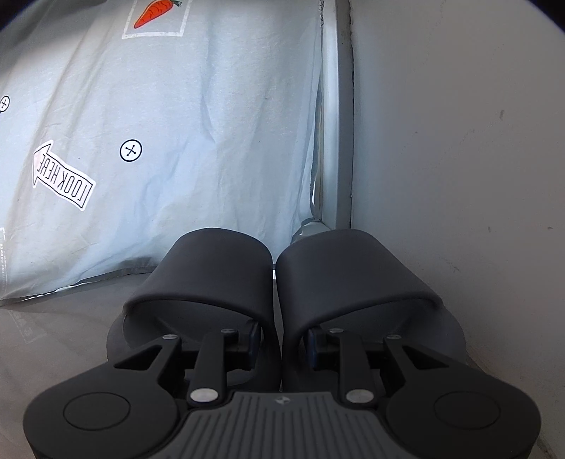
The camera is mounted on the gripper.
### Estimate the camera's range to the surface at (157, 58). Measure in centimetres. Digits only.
22.7

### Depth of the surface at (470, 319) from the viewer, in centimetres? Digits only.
20.2

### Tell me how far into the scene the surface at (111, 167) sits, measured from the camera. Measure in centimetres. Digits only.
27.1

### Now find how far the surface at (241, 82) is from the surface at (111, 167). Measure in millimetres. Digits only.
198

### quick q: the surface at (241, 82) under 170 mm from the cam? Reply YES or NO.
NO

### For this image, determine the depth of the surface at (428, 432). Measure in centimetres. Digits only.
3.9

